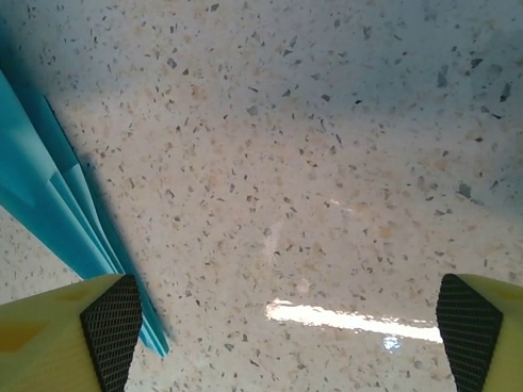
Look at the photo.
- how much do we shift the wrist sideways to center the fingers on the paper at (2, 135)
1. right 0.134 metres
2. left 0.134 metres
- 2
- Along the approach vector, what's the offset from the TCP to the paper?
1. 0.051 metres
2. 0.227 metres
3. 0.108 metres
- 3
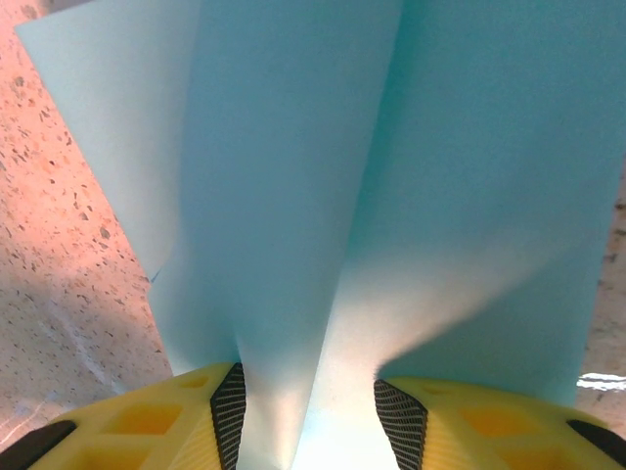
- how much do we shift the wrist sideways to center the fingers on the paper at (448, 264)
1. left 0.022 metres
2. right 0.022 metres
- 2
